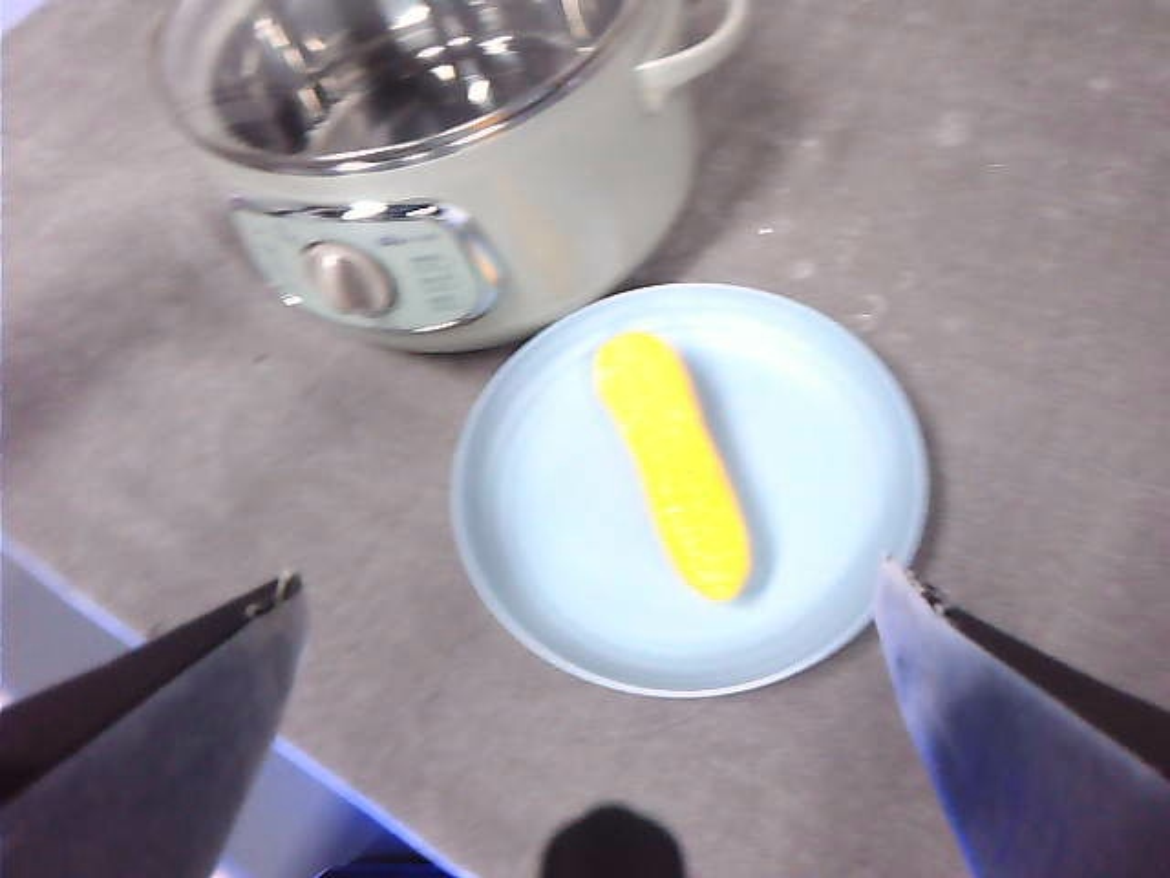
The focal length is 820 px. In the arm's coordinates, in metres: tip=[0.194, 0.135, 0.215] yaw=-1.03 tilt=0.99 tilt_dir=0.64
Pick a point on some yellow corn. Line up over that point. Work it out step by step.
Yellow corn: pixel (644, 385)
Spot straight below the gripper: (675, 829)
Offset right in the image ≈ -0.004 m
Offset up in the image ≈ 0.169 m
Image right, in the arm's axes = (cos(yaw), sin(yaw)) = (cos(-1.03), sin(-1.03)) = (0.515, -0.857)
Image up, in the arm's axes = (-sin(yaw), cos(yaw)) = (0.857, 0.515)
Move = offset right × image right + offset up × image up = -0.004 × (0.515, -0.857) + 0.169 × (0.857, 0.515) = (0.143, 0.090) m
Goal = tip + move = (0.194, 0.135) + (0.143, 0.090) = (0.337, 0.225) m
Length of the move = √(0.143² + 0.090²) = 0.169 m
Lined up before the move (within 0.02 m)? 0.169 ≥ 0.02, so no
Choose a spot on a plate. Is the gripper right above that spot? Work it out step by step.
Plate: pixel (814, 425)
Spot straight below the gripper: (675, 829)
Offset right in the image ≈ 0.071 m
Offset up in the image ≈ 0.164 m
Image right, in the arm's axes = (cos(yaw), sin(yaw)) = (cos(-1.03), sin(-1.03)) = (0.515, -0.857)
Image up, in the arm's axes = (-sin(yaw), cos(yaw)) = (0.857, 0.515)
Move = offset right × image right + offset up × image up = 0.071 × (0.515, -0.857) + 0.164 × (0.857, 0.515) = (0.177, 0.024) m
Goal = tip + move = (0.194, 0.135) + (0.177, 0.024) = (0.371, 0.159) m
Length of the move = √(0.177² + 0.024²) = 0.179 m
Lined up (within 0.02 m)? 0.179 ≥ 0.02, so no
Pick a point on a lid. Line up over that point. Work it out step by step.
Lid: pixel (311, 86)
Spot straight below the gripper: (675, 829)
Offset right in the image ≈ -0.178 m
Offset up in the image ≈ 0.361 m
Image right, in the arm's axes = (cos(yaw), sin(yaw)) = (cos(-1.03), sin(-1.03)) = (0.515, -0.857)
Image up, in the arm's axes = (-sin(yaw), cos(yaw)) = (0.857, 0.515)
Move = offset right × image right + offset up × image up = -0.178 × (0.515, -0.857) + 0.361 × (0.857, 0.515) = (0.218, 0.338) m
Goal = tip + move = (0.194, 0.135) + (0.218, 0.338) = (0.412, 0.473) m
Length of the move = √(0.218² + 0.338²) = 0.402 m
Lined up before the move (within 0.02 m)? 0.402 ≥ 0.02, so no
